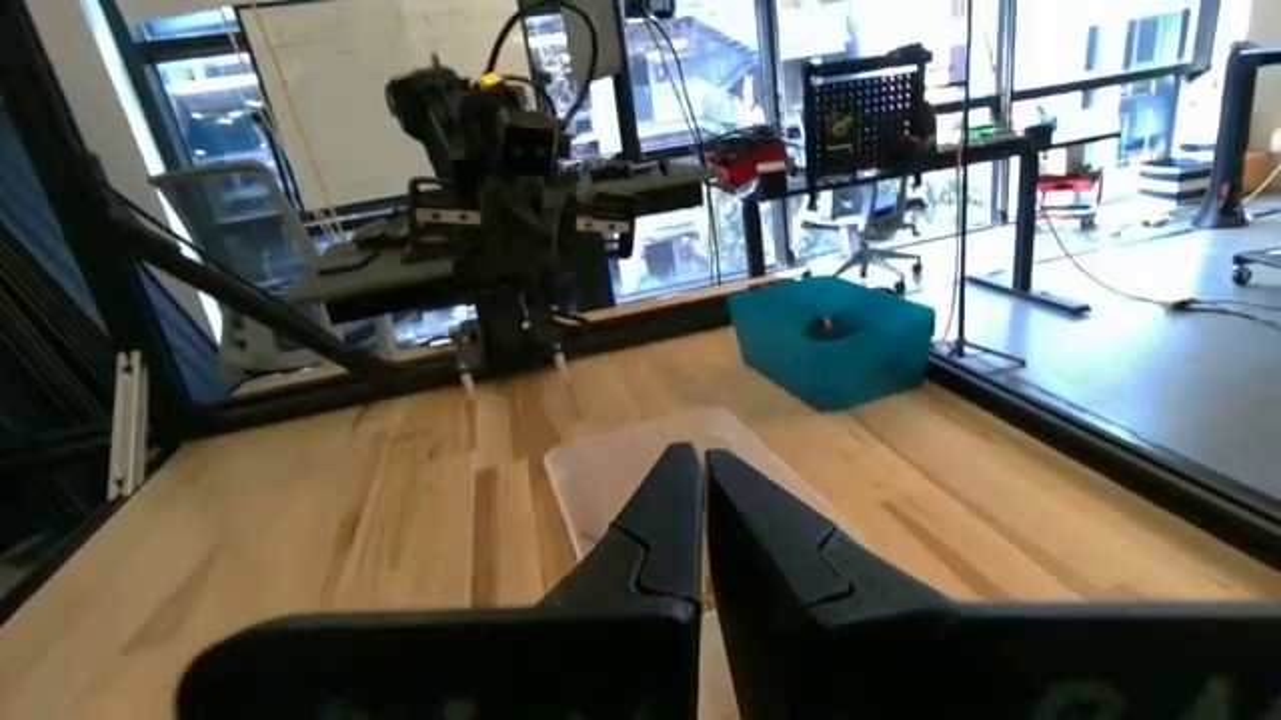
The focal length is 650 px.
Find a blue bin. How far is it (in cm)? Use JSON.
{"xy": [851, 359], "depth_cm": 54.0}
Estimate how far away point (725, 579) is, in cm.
8.5
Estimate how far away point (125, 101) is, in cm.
288.8
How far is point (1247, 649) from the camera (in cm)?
3.6
